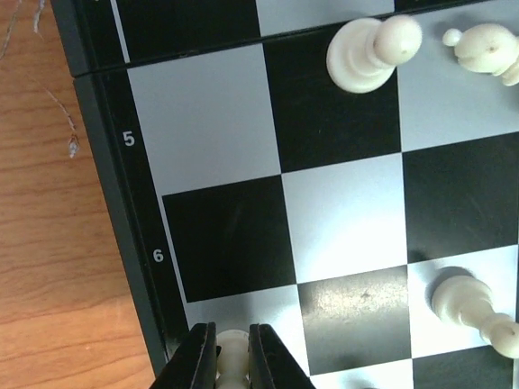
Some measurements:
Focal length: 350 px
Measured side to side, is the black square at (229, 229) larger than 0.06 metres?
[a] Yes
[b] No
[b]
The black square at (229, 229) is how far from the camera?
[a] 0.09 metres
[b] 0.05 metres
[a]
